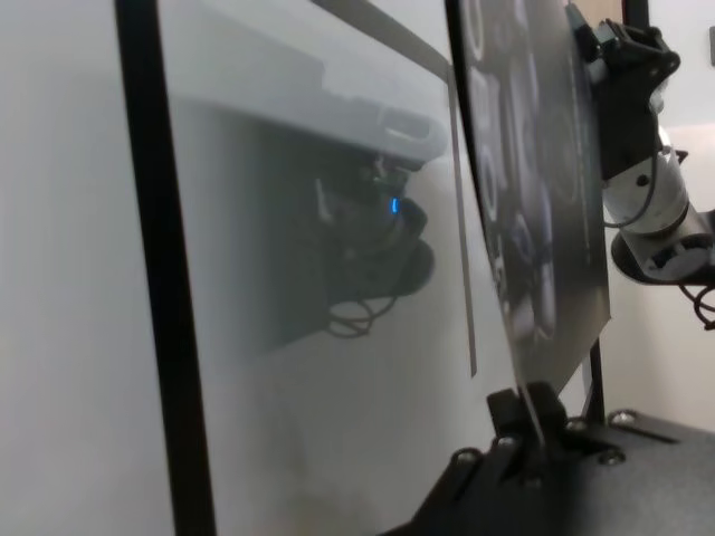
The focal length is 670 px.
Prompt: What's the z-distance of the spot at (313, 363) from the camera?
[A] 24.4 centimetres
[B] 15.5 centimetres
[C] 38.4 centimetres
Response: A

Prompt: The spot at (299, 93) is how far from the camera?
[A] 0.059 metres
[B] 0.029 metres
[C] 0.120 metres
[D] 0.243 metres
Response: D

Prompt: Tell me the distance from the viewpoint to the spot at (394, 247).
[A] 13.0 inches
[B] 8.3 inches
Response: A

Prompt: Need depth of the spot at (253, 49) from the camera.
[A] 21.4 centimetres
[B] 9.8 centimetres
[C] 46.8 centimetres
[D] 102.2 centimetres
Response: A

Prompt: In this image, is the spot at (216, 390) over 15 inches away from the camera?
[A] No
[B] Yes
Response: A

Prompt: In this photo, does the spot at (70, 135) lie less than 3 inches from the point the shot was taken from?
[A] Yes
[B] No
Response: B

